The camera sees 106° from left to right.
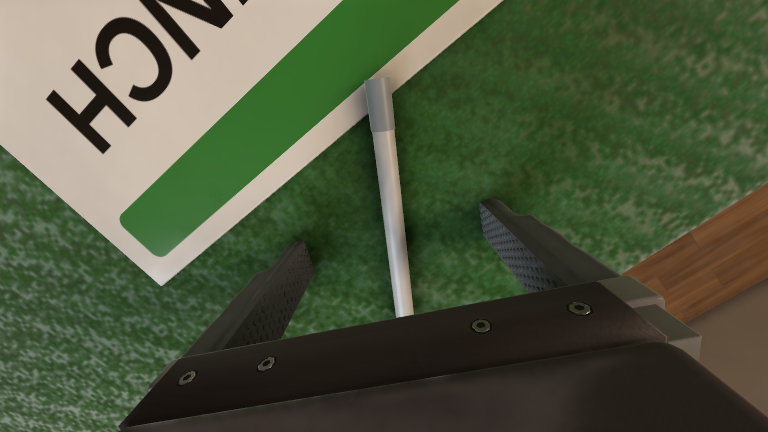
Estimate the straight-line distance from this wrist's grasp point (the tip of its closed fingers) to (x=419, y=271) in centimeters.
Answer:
2.9

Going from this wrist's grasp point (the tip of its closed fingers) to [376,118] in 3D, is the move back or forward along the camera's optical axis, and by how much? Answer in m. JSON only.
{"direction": "back", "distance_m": 0.035}

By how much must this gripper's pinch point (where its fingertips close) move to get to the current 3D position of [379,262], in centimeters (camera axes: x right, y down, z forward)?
(-0.9, 1.6, 0.6)

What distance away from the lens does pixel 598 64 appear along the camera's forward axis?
0.498 feet

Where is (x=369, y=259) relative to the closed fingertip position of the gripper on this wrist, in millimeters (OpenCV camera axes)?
(-15, 14, 6)

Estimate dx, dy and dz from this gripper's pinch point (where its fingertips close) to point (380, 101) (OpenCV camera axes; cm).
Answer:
(-0.7, -7.1, -3.9)

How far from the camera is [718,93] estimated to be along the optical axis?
155 millimetres

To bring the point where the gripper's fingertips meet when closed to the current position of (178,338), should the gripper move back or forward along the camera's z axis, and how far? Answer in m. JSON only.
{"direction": "forward", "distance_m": 0.030}

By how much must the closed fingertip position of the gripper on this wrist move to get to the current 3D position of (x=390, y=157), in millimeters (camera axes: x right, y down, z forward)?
(-2, -46, -28)

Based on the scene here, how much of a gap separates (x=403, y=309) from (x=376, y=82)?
5.28 inches

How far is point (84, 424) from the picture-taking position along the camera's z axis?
0.25m

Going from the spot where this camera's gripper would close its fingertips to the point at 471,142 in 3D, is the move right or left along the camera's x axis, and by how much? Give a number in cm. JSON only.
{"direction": "right", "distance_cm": 4.4}

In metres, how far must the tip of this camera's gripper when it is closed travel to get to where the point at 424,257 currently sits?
0.02

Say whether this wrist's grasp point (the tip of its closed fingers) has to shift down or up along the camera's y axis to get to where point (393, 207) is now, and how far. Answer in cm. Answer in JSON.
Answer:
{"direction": "up", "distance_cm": 1.9}

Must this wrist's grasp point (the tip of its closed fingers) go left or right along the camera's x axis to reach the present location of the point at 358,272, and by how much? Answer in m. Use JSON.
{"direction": "left", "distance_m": 0.023}

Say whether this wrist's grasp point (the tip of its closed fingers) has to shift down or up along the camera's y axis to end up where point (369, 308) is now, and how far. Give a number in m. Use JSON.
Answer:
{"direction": "down", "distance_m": 0.050}

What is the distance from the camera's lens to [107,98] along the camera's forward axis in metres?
0.16

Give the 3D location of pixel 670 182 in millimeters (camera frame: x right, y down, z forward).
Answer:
(166, -19, 170)
